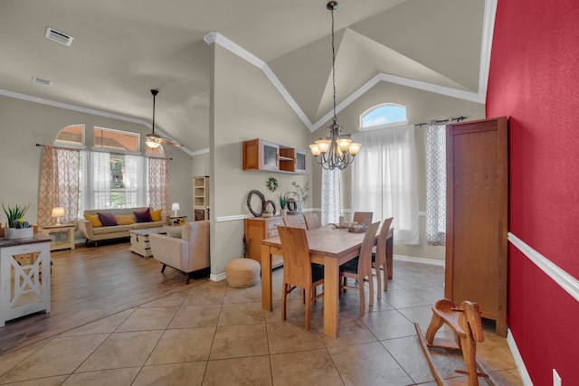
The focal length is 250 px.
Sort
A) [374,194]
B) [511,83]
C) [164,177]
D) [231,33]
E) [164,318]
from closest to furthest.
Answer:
[511,83] → [164,318] → [231,33] → [374,194] → [164,177]

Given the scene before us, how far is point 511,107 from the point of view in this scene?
207 cm

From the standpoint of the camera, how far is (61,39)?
3.40 meters

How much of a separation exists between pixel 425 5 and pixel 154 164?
24.5 feet

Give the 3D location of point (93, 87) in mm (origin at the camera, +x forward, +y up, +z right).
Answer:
(4992, 2142, -3963)

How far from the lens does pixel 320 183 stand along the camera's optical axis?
5.75m

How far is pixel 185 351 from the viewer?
201cm

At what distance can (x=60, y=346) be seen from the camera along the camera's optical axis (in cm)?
206

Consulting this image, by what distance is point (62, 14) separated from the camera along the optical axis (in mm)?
2957

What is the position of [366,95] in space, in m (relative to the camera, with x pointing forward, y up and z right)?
(5.07, 2.01, 1.59)

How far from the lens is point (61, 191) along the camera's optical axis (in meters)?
5.85

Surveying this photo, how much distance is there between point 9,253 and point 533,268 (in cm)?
429

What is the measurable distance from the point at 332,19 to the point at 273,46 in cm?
100

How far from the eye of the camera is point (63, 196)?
5891 millimetres

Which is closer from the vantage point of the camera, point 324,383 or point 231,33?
point 324,383

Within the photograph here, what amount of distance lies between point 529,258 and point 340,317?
1658 mm

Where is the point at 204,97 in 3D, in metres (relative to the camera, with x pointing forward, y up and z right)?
(5.42, 2.11, -1.86)

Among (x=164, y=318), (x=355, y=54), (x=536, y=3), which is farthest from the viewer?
(x=355, y=54)

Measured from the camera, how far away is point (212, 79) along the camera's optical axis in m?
3.62

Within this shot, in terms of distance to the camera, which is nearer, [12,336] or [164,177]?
[12,336]

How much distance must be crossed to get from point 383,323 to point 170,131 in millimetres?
7477

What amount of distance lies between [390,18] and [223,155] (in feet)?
9.67

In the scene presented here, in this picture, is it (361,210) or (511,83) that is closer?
(511,83)
